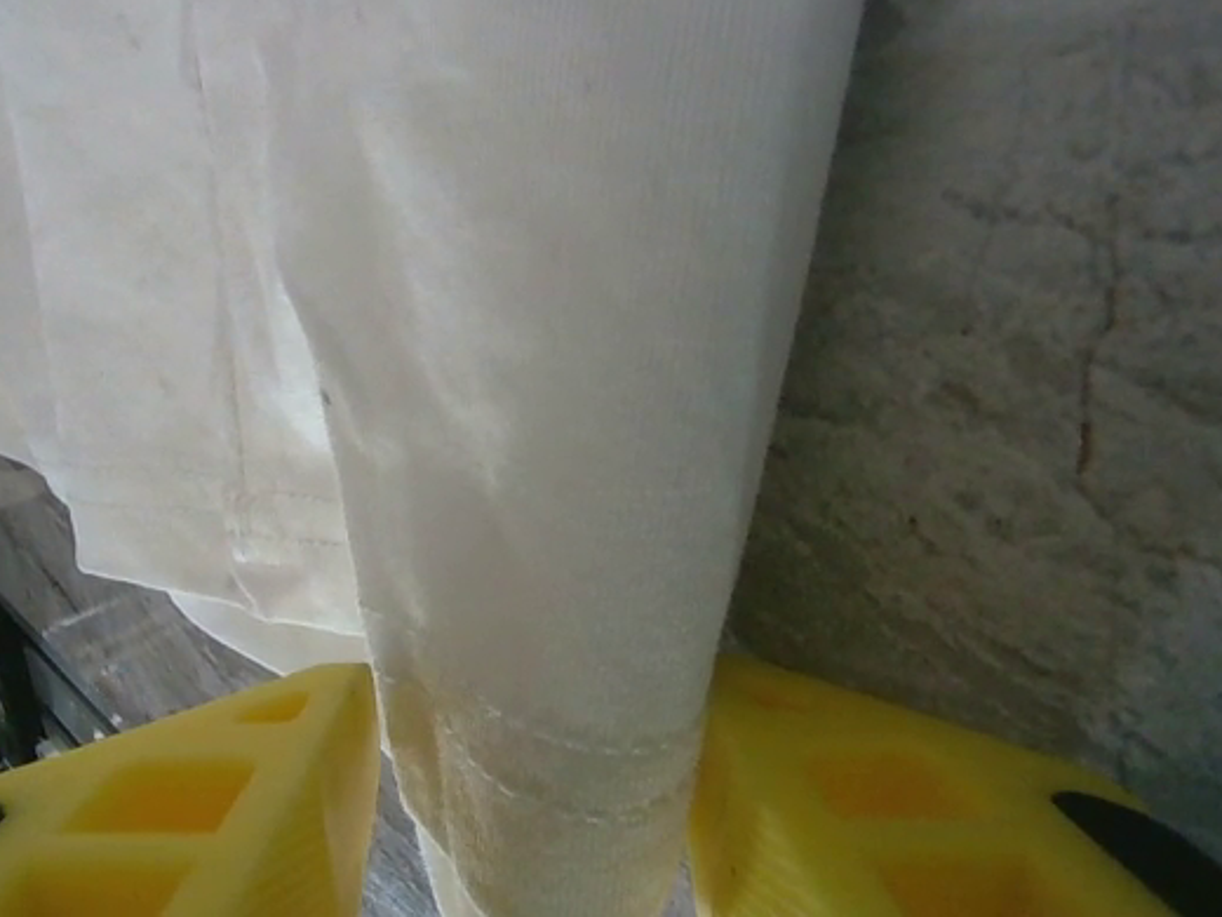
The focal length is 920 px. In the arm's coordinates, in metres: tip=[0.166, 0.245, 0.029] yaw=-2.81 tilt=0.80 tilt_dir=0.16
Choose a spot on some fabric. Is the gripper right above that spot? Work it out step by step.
Fabric: at (341, 154)
Spot straight below the gripper: (525, 701)
Offset right in the picture ≈ -0.022 m
Offset up in the picture ≈ 0.054 m
Picture right, in the arm's axes = (cos(yaw), sin(yaw)) = (cos(-2.81), sin(-2.81)) = (-0.946, -0.326)
Picture up, in the arm's axes = (-sin(yaw), cos(yaw)) = (0.326, -0.946)
Move = offset right * picture right + offset up * picture up = -0.022 * (-0.946, -0.326) + 0.054 * (0.326, -0.946) = (0.038, -0.044) m
Target = tip + move = (0.166, 0.245) + (0.038, -0.044) = (0.204, 0.201) m
Length of the move = sqrt(0.038^2 + (-0.044)^2) = 0.058 m
Lined up (within 0.02 m)? 0.058 >= 0.02, so no
